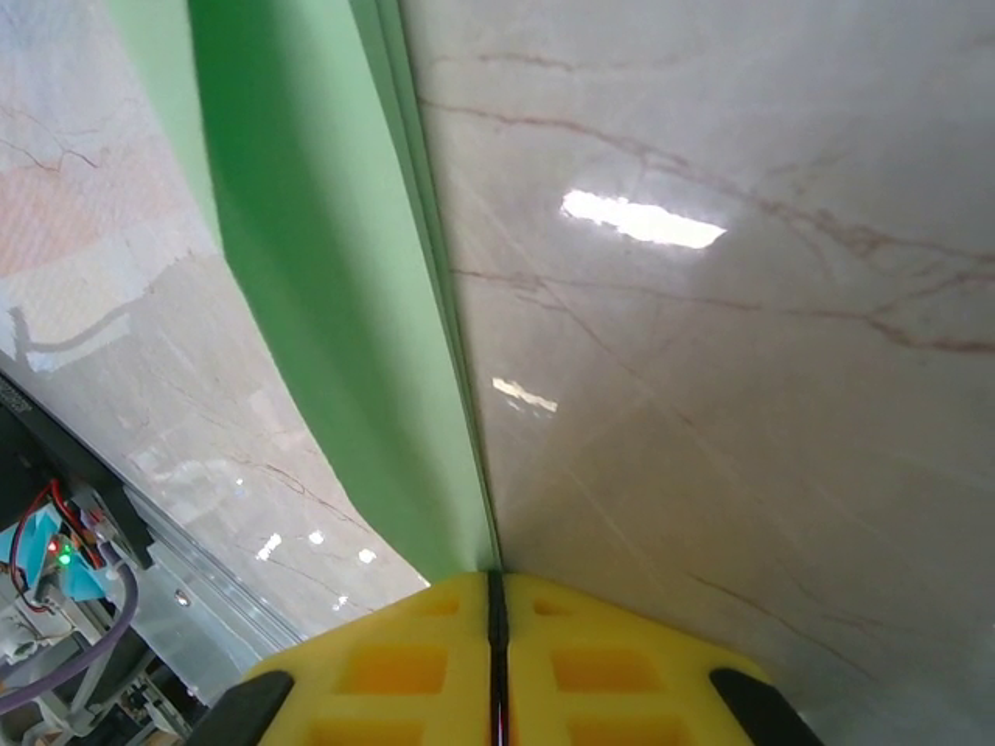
From the viewpoint of this photo, the green sheet @ x=328, y=311 is 3 in away.
To center the green sheet @ x=328, y=311 on the tool axis, the gripper moves 1 in to the left and 2 in up.
